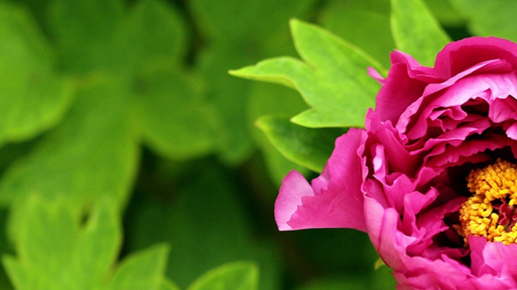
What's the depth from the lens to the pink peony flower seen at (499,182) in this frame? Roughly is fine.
Its depth is about 44 centimeters.
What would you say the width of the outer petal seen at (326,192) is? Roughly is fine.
roughly 4 centimeters
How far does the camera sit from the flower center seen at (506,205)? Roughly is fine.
The depth is 44 centimeters.
